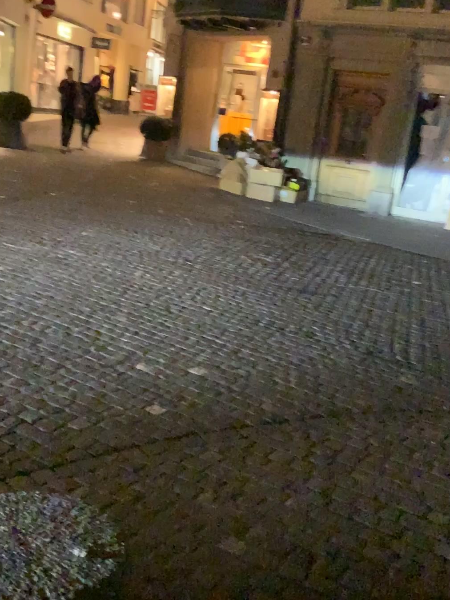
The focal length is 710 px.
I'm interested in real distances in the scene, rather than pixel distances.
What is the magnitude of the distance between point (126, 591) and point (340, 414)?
2198 millimetres

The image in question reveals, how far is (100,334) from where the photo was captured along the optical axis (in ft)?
14.4

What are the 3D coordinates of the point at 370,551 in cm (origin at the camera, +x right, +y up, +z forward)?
(51, -89, 252)

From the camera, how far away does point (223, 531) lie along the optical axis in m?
2.51

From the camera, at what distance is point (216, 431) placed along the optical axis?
3339 millimetres

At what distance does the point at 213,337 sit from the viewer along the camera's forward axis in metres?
4.66

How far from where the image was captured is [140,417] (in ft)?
11.0

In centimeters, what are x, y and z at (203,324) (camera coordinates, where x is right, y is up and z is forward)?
(-15, -17, 490)

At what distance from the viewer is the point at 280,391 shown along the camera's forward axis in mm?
3950

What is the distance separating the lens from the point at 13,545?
1.63 metres

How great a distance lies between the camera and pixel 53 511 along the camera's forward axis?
1.79 metres

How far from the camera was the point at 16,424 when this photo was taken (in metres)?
3.09

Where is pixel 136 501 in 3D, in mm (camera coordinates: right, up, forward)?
(-327, -748, 2628)
